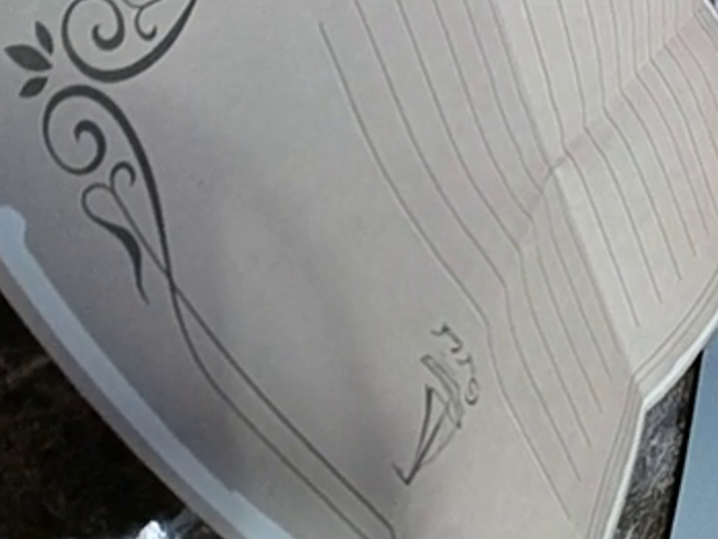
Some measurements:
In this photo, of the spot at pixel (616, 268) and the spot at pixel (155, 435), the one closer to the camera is the spot at pixel (155, 435).
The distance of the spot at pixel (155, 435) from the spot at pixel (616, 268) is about 0.14 metres.
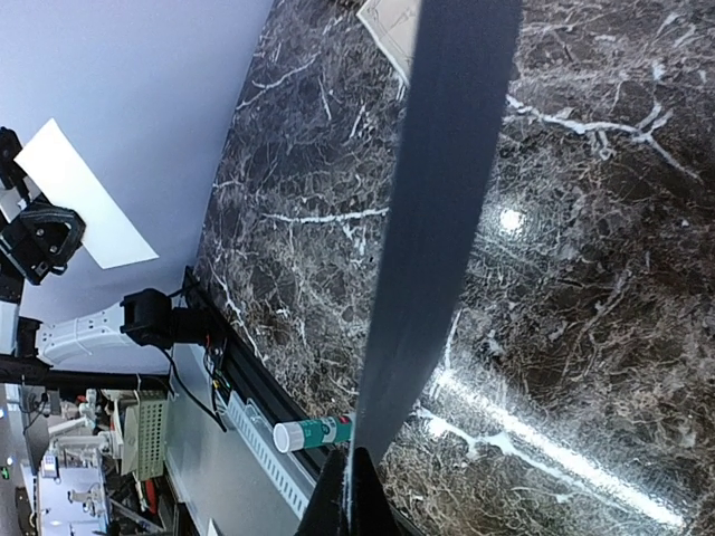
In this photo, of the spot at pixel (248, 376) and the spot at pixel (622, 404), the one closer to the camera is the spot at pixel (622, 404).
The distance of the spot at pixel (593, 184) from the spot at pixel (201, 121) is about 0.73 metres.
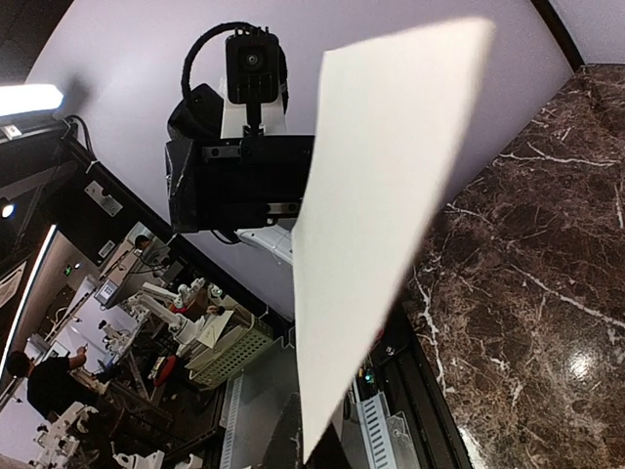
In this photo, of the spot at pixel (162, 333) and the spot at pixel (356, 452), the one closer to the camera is the spot at pixel (356, 452).
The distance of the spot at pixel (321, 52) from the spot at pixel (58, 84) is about 0.60 metres.
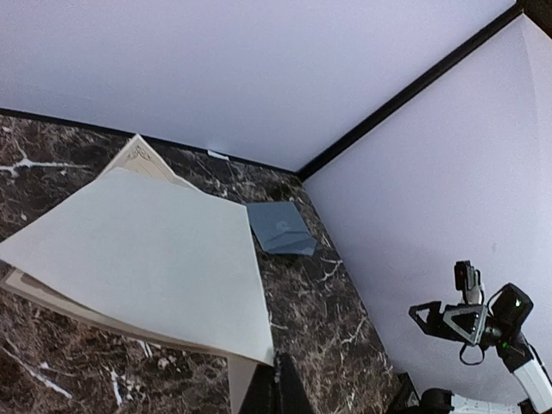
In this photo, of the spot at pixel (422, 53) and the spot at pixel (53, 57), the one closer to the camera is the spot at pixel (53, 57).
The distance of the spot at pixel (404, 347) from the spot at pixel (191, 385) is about 0.69 metres.
